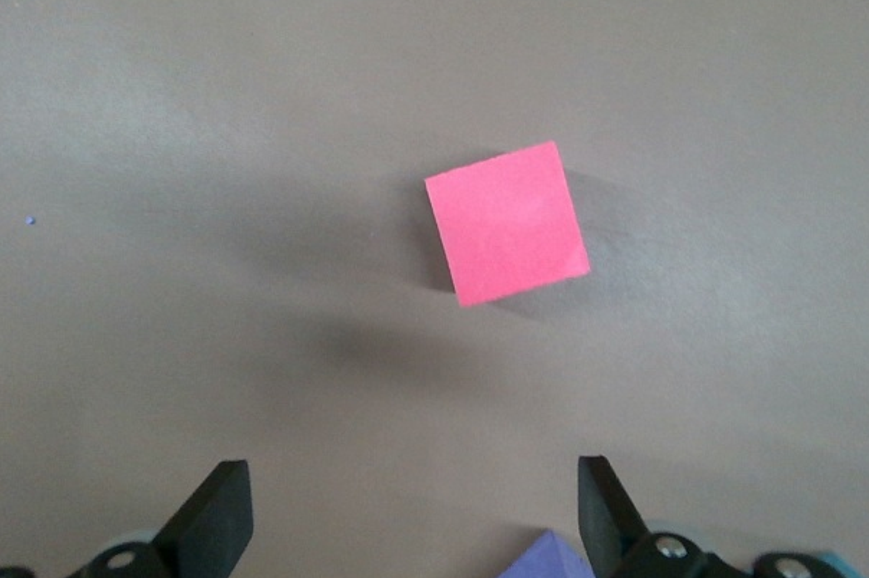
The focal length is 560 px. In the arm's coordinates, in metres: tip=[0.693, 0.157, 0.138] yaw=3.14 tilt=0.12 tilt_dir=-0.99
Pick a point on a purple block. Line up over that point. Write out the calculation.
Purple block: at (550, 572)
Spot straight below the gripper: (447, 366)
Offset right in the image: about 0.051 m
Offset up in the image: about -0.095 m
Image right, in the arm's axes = (cos(yaw), sin(yaw)) = (cos(3.14), sin(3.14)) = (-1.000, 0.002)
Image up, in the arm's axes = (-sin(yaw), cos(yaw)) = (-0.002, -1.000)
Move = offset right * image right + offset up * image up = 0.051 * (-1.000, 0.002) + (-0.095) * (-0.002, -1.000) = (-0.051, 0.095) m
Target = tip + move = (0.693, 0.157) + (-0.051, 0.095) = (0.642, 0.252) m
Distance to move = sqrt((-0.051)^2 + 0.095^2) = 0.108 m
Already lined up (within 0.02 m)? 0.108 >= 0.02, so no
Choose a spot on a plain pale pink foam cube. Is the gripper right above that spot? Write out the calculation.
Plain pale pink foam cube: at (504, 213)
Spot straight below the gripper: (447, 366)
Offset right in the image: about 0.030 m
Offset up in the image: about 0.079 m
Image right, in the arm's axes = (cos(yaw), sin(yaw)) = (cos(3.14), sin(3.14)) = (-1.000, 0.002)
Image up, in the arm's axes = (-sin(yaw), cos(yaw)) = (-0.002, -1.000)
Move = offset right * image right + offset up * image up = 0.030 * (-1.000, 0.002) + 0.079 * (-0.002, -1.000) = (-0.030, -0.079) m
Target = tip + move = (0.693, 0.157) + (-0.030, -0.079) = (0.663, 0.078) m
Distance to move = sqrt((-0.030)^2 + (-0.079)^2) = 0.085 m
Lined up (within 0.02 m)? 0.085 >= 0.02, so no
